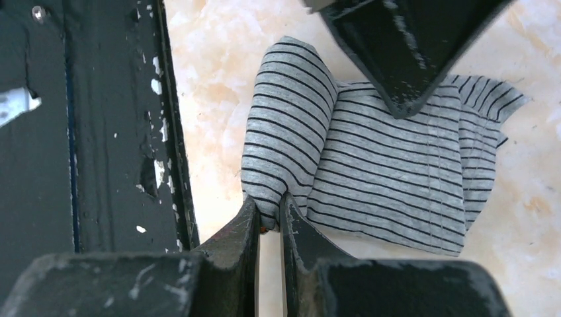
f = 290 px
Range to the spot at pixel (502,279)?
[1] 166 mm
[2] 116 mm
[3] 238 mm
1
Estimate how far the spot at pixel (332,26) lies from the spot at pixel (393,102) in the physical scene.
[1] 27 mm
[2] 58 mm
2
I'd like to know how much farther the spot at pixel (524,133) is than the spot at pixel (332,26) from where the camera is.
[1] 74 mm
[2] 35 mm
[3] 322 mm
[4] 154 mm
1
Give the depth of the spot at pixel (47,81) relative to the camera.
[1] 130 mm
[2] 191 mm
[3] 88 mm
2
